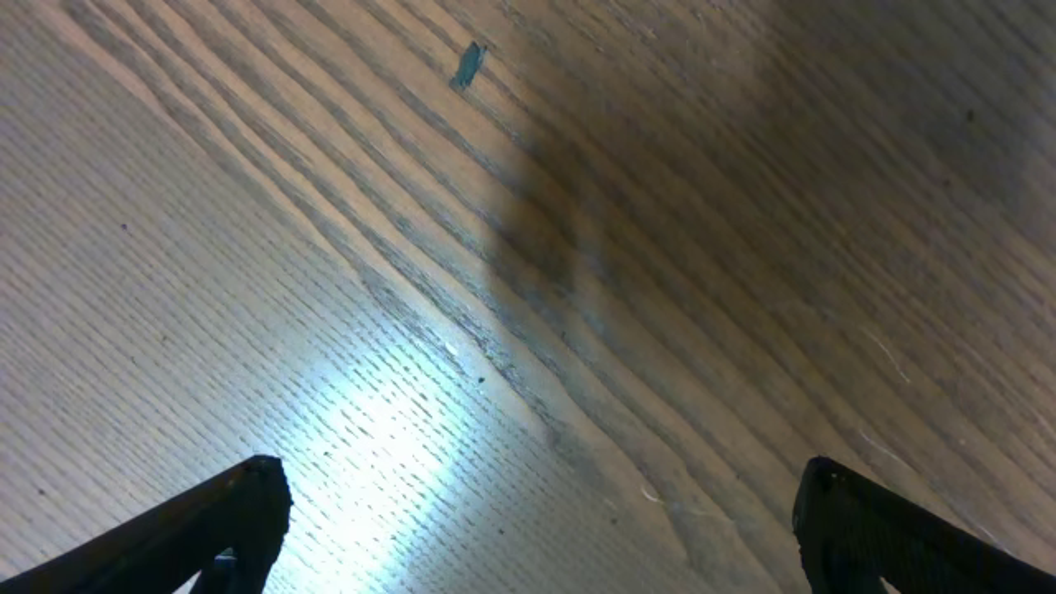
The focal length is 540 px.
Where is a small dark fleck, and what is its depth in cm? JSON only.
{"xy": [471, 60], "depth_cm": 16.3}
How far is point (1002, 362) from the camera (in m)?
0.169
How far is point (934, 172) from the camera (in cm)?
16.2
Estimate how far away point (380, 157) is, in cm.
16.9
